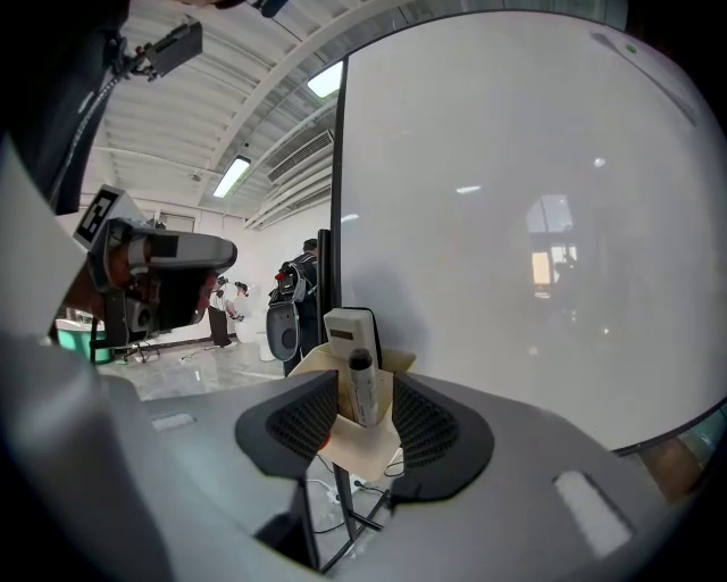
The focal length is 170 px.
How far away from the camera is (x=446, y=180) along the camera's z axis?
0.171 m

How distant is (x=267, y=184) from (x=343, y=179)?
10.710ft

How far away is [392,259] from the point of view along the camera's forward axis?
0.693 feet

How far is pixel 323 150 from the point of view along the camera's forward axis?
160.4cm

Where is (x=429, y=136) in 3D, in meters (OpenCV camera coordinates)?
(0.085, -0.198, 0.174)

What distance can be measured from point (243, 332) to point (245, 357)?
59.5 centimetres

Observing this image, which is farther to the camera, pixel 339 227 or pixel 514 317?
pixel 339 227

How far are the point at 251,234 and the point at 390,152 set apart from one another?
4760mm

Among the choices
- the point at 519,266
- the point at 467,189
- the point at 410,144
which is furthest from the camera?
the point at 410,144

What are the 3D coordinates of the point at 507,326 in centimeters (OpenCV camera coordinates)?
(14.7, 4.1, 14.5)

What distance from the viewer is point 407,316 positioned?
20.4 centimetres

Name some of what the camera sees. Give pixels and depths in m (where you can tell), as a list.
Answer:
- white eraser (350, 331): 0.145 m
- marker (361, 390): 0.097 m
- whiteboard (523, 229)
- beige holder (354, 454)

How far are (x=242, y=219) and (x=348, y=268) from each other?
479.7 cm

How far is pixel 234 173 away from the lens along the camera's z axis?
5.617 feet

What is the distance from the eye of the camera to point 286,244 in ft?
10.682

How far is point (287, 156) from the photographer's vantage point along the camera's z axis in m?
1.912

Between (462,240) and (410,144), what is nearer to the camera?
(462,240)

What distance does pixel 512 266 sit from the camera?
14.2 cm
